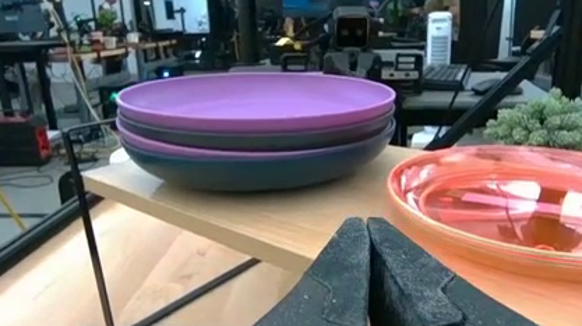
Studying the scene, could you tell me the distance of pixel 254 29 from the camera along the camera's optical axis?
3.917 ft

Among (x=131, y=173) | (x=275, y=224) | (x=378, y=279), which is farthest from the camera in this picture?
(x=131, y=173)

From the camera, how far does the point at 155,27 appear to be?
17.351ft

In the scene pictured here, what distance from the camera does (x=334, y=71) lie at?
0.542m

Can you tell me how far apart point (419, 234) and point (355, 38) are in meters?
0.418

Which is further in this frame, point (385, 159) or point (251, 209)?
point (385, 159)

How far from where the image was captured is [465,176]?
0.953 feet

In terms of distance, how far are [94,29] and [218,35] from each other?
1.323 meters

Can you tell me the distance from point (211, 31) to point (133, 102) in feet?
17.400

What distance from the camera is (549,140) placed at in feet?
2.008

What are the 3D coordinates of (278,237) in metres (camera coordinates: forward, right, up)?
(0.231, -0.006, -0.038)

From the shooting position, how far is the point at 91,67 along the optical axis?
516.2 cm

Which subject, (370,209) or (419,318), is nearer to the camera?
(419,318)

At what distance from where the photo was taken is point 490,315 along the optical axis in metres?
0.060

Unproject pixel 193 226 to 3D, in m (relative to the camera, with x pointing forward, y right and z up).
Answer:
(0.266, -0.056, -0.037)

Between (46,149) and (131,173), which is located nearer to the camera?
(131,173)

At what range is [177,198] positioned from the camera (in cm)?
29.0

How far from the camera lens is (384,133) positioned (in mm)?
303

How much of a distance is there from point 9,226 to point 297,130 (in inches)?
124.76

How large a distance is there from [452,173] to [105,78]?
5470 millimetres

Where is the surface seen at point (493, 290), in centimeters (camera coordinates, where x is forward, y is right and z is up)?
(17.3, 8.0, -5.1)

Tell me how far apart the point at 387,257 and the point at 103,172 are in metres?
0.307

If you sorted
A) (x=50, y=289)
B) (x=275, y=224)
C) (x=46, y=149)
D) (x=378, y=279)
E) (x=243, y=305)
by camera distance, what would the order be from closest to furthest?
1. (x=378, y=279)
2. (x=275, y=224)
3. (x=243, y=305)
4. (x=50, y=289)
5. (x=46, y=149)
